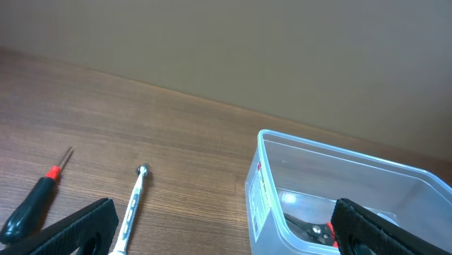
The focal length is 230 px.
With x set to the wrench at x=143, y=168's center column, would img[:, :x] contain the screwdriver at x=22, y=222's center?
Options: yes | no
=> yes
Of left or right, which half of the picture contains the part of the container at x=306, y=173?
Options: right | left
=> right
Would a block dropped immediately to the image-right of the wrench at x=143, y=168 crowd the space between the wrench at x=143, y=168 and the screwdriver at x=22, y=222?
Options: no | yes
=> no
Suppose a laser rangefinder on the camera measures both. Which reflection returns sooner, the wrench at x=143, y=168 or the screwdriver at x=22, y=222?
Options: the wrench | the screwdriver
=> the screwdriver
Scanning upward from the bottom edge of the image, which of the screwdriver at x=22, y=222 or the wrench at x=143, y=168 do you hit first?
Options: the wrench | the screwdriver
=> the screwdriver
